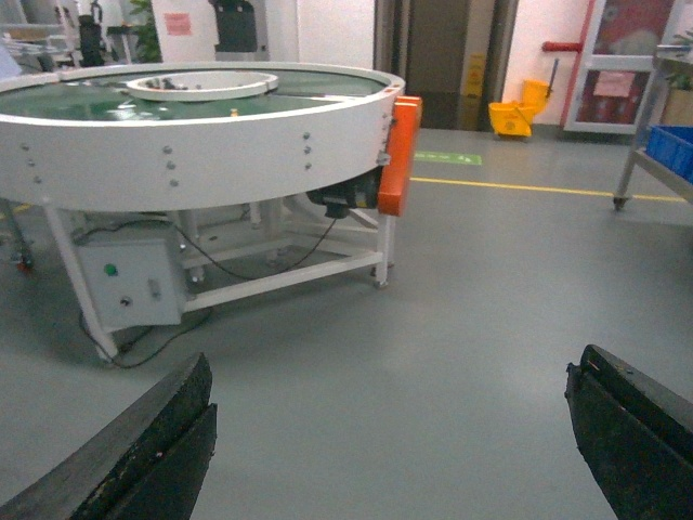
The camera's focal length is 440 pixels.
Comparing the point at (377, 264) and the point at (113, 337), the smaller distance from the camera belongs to the point at (113, 337).
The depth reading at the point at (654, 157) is 239cm.
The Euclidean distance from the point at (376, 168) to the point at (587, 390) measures 154cm.
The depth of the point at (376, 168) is 158cm.
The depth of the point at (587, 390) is 10cm.
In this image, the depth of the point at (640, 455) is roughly 8cm.
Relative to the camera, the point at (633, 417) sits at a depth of 8cm.
